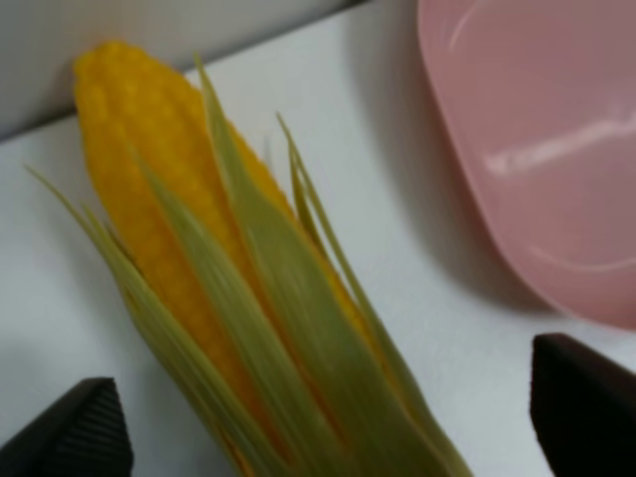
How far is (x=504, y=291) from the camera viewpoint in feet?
0.588

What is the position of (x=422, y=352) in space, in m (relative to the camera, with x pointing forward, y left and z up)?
(0.170, -0.028, -0.031)

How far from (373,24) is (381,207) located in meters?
0.058

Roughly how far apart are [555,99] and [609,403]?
12.3 centimetres

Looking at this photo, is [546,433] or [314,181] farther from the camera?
[314,181]

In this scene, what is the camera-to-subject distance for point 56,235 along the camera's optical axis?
157 millimetres

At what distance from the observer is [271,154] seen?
17.3cm

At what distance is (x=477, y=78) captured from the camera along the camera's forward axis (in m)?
0.188

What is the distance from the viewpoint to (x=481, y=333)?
17.5 centimetres

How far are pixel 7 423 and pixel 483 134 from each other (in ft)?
0.499

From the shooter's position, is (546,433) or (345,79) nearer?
(546,433)

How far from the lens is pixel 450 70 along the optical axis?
18.7 cm

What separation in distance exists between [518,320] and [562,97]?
0.240 feet

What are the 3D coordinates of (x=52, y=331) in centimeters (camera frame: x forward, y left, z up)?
(15.3, 6.8, -2.2)

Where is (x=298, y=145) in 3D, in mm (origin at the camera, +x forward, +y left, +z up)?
(175, 7, 28)

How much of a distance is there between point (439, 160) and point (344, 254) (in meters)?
0.042

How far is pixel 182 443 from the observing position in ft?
0.480

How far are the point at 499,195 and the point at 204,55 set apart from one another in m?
0.096

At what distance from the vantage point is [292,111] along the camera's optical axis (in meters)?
0.177

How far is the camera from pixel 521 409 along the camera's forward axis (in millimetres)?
173

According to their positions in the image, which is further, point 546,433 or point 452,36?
point 452,36
